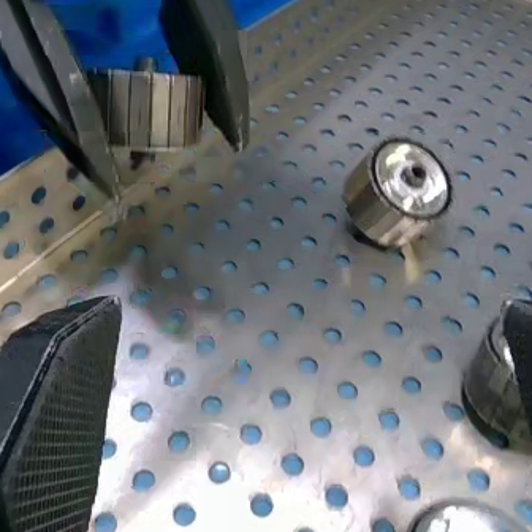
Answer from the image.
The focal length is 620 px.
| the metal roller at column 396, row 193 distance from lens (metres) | 0.222 |
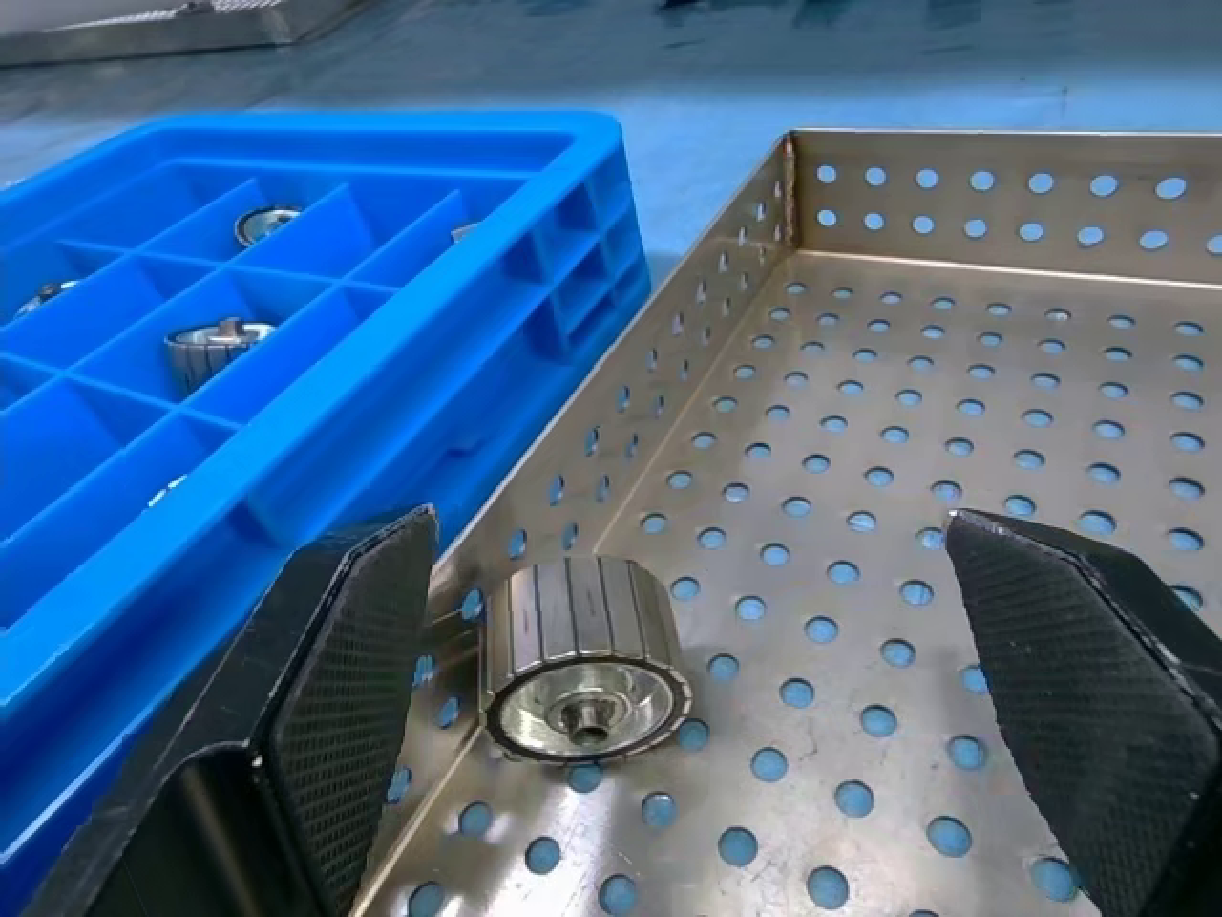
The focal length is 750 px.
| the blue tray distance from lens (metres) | 0.157 |
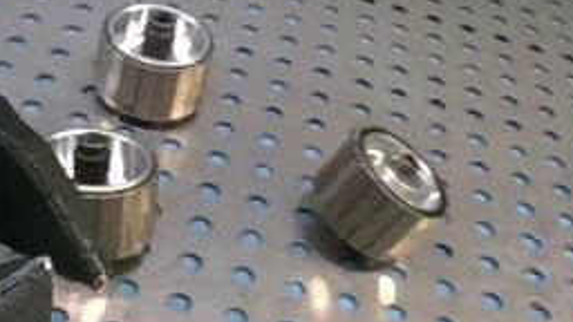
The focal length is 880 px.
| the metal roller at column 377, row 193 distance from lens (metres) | 0.246 |
